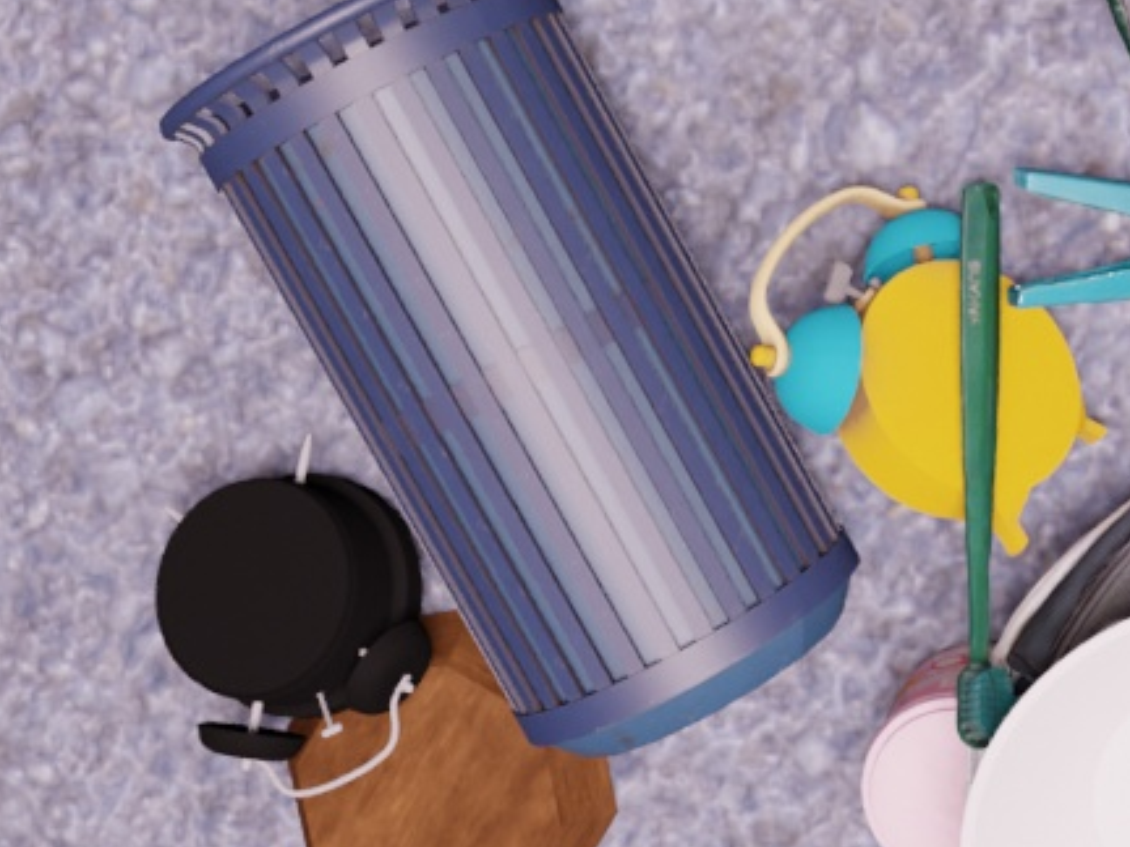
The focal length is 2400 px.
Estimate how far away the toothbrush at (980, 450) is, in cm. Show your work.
Opposite edges: (984, 179), (984, 746)
Physical size across the view ≈ 18.3 cm
Apparent size = 746 − 179 = 567 px
Depth = focal length × physical size ÷ apparent size = 2400 × 18.3 ÷ 567 = 77.5 cm
